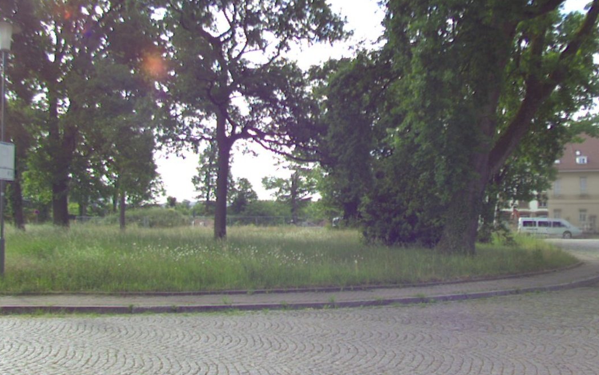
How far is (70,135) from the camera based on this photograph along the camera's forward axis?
4081 centimetres

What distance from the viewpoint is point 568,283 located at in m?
14.5

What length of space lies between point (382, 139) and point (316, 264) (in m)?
7.62

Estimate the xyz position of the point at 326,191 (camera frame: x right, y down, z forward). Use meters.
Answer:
(2.44, 0.34, 50.93)

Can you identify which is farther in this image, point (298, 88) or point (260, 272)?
point (298, 88)

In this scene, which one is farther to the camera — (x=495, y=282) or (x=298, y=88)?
(x=298, y=88)

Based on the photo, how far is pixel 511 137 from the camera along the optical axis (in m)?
20.5

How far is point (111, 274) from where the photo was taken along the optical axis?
11619mm

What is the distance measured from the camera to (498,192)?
75.3 ft

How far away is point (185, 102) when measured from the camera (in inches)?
1004

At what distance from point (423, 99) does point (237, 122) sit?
20.9 m

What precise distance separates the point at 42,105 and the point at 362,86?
29.8 metres

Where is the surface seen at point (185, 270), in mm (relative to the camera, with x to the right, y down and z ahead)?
(-2440, 1729, 12084)

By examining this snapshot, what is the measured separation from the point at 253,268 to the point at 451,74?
5.76 meters

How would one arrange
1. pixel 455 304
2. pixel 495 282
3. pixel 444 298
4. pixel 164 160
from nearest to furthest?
pixel 455 304, pixel 444 298, pixel 495 282, pixel 164 160

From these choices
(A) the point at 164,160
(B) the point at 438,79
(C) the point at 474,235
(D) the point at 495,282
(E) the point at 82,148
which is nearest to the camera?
(B) the point at 438,79

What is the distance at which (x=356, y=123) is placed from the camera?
19.0 metres

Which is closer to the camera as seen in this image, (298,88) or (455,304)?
(455,304)

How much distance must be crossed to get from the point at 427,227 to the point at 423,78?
14721 mm

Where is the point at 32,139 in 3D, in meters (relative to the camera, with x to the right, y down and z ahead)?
(-17.01, -2.96, 36.08)

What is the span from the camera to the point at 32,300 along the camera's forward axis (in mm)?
10352

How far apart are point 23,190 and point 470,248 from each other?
32.4 m

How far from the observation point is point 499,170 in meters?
20.4
